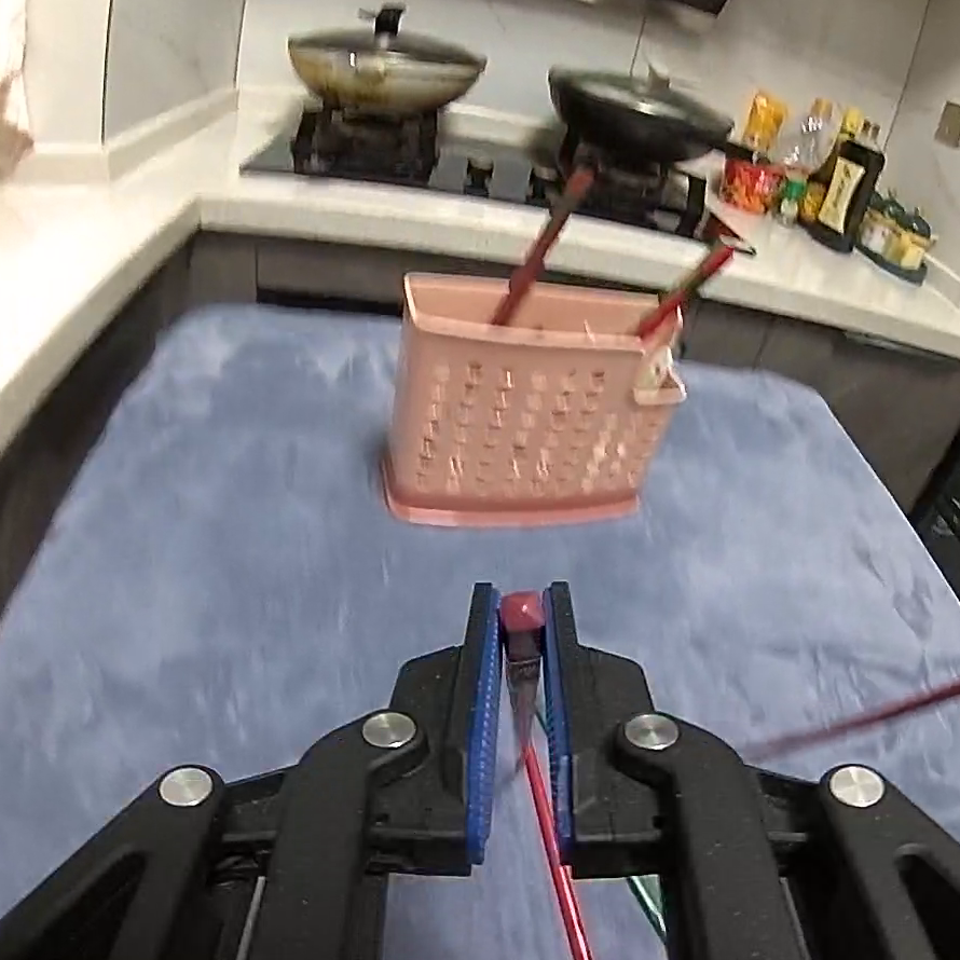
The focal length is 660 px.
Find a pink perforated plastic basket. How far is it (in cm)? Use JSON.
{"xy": [528, 422], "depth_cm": 40.1}
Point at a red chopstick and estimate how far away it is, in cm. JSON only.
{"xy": [570, 904], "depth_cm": 24.6}
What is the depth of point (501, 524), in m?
0.447
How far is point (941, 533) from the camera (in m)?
1.179
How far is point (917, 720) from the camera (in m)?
0.362
